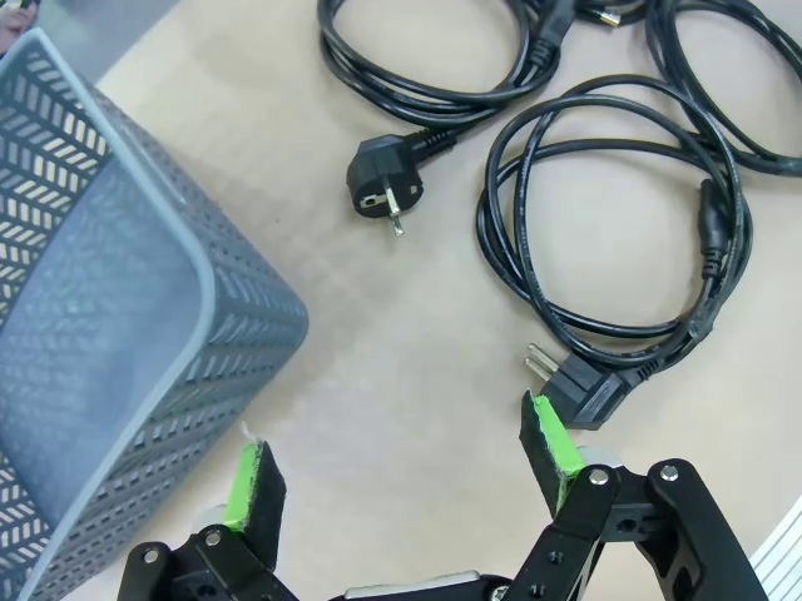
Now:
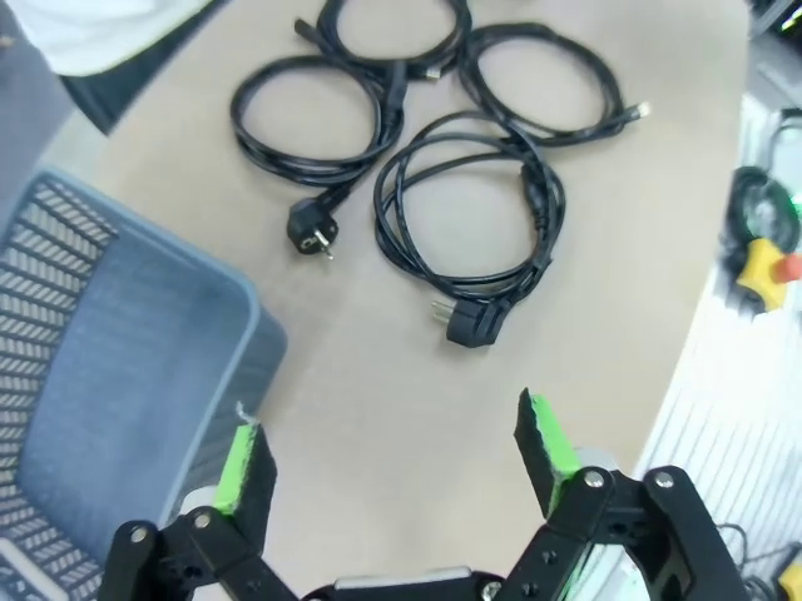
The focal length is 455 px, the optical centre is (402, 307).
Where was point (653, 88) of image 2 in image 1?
out of view
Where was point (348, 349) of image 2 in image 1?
[389, 370]
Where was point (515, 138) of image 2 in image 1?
[706, 137]
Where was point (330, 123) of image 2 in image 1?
[453, 42]
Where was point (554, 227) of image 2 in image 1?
[729, 282]
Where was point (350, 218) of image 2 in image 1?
[446, 180]
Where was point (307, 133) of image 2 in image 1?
[418, 48]
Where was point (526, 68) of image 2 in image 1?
[730, 52]
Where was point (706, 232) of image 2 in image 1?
out of view
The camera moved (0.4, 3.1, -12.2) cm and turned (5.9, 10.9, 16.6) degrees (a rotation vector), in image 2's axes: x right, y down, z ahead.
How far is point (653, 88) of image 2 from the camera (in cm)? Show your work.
In image 1: out of view, so can't triangulate
Depth ≈ 41.6 cm
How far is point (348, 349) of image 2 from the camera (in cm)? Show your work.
In image 1: (389, 370)
Lens distortion: small
Corrected for the turn = (389, 370) rotated by (-5.9, -10.9, -16.6) degrees = (327, 434)
Shift in y = 434 - 349 = 85 px
Pixels from centre = 434 - 307 = 127 px
Depth = (focal length · move down - pixels from centre · move ahead) / shift = (455 · 3.1 - 127 · (-12.2)) / 85 = (1410.5 - (-1549.4)) / 85 = 2959.9 / 85 = 34.8 cm
